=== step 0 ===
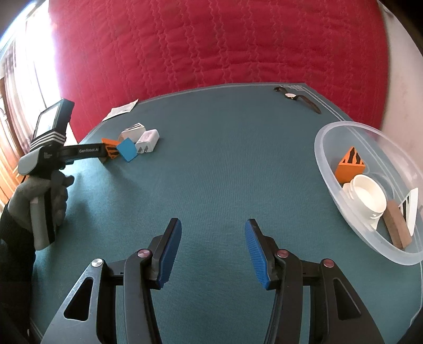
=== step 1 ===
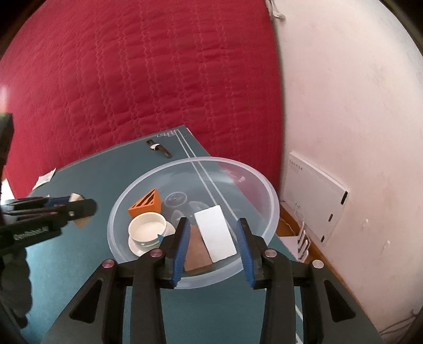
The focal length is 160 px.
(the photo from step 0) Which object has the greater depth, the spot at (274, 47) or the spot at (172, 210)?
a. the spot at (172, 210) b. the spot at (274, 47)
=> b
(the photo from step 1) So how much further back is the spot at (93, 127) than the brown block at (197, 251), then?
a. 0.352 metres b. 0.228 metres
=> a
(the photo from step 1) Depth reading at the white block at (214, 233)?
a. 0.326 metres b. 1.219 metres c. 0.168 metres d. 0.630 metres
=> c
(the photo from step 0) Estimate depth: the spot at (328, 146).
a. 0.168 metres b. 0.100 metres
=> a
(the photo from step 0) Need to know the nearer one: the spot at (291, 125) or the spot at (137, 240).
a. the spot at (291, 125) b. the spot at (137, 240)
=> b
